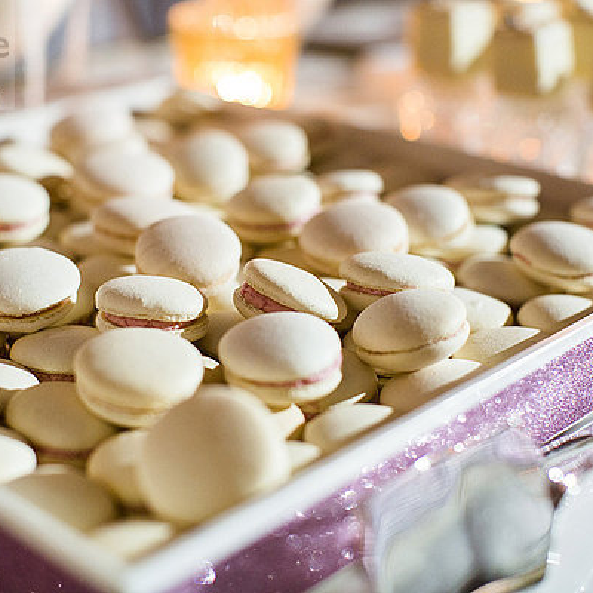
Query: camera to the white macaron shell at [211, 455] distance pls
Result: approx. 411 millimeters
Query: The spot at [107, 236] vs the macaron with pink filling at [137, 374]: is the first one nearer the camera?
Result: no
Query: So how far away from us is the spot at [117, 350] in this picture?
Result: approx. 456 millimeters
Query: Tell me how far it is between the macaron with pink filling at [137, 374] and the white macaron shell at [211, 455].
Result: approx. 48 millimeters
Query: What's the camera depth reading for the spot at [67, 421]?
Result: approx. 459 millimeters
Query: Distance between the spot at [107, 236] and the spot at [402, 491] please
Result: approx. 214 millimeters
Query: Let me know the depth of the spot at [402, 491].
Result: approx. 407 millimeters
